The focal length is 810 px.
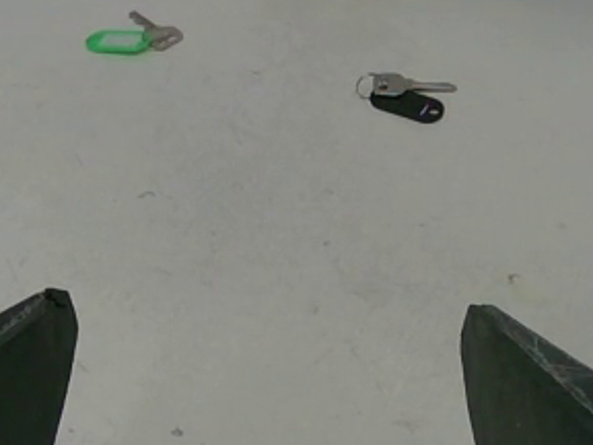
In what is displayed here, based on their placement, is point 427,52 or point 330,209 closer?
point 330,209

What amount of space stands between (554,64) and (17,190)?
0.351m

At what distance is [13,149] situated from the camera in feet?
1.679

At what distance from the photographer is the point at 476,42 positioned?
0.548 metres

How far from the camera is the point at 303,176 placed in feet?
1.583

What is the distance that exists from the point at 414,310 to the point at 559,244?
0.296ft

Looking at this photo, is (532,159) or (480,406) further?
(532,159)

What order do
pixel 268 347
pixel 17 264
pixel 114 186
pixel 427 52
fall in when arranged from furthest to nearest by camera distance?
1. pixel 427 52
2. pixel 114 186
3. pixel 17 264
4. pixel 268 347

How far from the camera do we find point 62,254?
457 mm

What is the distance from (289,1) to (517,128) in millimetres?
198

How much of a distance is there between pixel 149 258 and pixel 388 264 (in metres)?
0.132

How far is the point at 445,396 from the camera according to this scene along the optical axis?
15.30 inches

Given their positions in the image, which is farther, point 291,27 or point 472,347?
point 291,27

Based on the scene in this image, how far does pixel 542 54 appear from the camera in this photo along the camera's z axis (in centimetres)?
53.6

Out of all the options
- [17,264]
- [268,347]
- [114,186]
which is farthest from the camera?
[114,186]

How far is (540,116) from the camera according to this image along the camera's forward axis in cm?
50.1

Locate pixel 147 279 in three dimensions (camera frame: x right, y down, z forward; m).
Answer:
(-0.082, 0.031, 0.443)

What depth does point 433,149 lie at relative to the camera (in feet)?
1.604

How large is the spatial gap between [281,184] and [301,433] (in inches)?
6.18

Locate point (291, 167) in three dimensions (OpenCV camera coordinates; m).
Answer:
(-0.003, -0.033, 0.487)

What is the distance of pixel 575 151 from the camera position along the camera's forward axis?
0.480 m

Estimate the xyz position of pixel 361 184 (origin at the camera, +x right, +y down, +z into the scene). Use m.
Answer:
(0.038, -0.022, 0.476)

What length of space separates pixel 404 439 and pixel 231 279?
0.127 m
